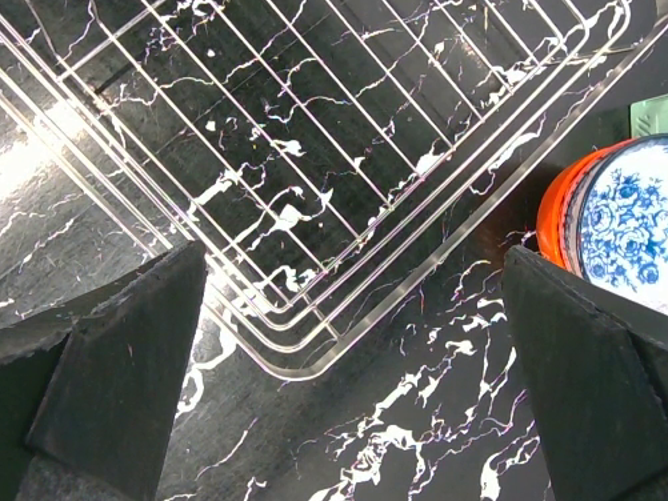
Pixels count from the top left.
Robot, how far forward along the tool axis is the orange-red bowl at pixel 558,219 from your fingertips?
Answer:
about 11.9cm
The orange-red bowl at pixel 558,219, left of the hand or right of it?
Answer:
right
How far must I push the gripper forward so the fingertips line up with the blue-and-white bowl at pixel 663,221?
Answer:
about 12.8cm
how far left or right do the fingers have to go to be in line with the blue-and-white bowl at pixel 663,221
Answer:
right by 21.2cm
